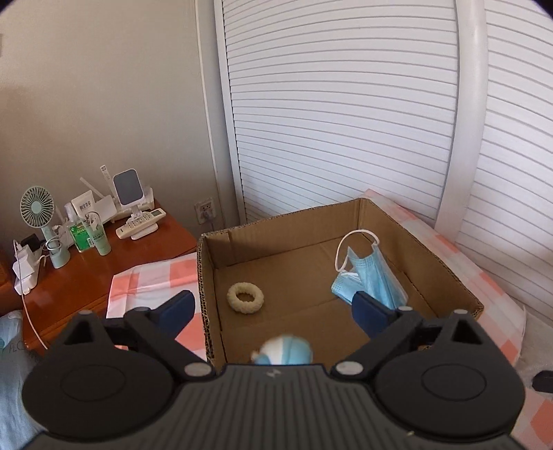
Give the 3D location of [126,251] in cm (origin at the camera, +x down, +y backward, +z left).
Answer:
(4.4, -52.6, 34.0)

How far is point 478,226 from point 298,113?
0.502 meters

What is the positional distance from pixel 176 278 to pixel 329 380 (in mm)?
349

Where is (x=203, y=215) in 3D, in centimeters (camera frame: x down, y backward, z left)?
(-7.1, -101.1, 28.3)

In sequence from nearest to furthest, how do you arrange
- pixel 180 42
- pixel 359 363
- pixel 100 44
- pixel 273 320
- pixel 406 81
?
pixel 359 363, pixel 273 320, pixel 406 81, pixel 100 44, pixel 180 42

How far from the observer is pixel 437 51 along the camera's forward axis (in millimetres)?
292

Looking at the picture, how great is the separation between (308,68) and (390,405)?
64.5cm

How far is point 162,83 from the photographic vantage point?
2.233 ft

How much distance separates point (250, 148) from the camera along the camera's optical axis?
33.32 inches

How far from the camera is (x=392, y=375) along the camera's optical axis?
54 mm

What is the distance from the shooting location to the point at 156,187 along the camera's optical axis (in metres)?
0.829

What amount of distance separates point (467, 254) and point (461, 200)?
110 mm

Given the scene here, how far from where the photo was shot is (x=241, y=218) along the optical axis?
109.5cm

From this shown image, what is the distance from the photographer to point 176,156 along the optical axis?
83.1 cm

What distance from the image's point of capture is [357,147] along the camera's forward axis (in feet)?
1.746

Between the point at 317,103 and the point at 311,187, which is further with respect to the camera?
the point at 311,187

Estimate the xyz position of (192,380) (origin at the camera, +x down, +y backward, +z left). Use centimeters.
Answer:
(3.8, -5.6, 2.1)

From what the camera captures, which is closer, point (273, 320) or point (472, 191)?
point (273, 320)

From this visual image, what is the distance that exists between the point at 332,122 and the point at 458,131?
303 millimetres

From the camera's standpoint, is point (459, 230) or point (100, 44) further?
point (100, 44)

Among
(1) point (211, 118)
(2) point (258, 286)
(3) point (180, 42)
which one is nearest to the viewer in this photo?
(2) point (258, 286)

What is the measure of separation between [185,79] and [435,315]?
3.016 feet

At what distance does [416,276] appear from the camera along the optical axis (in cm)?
28.8
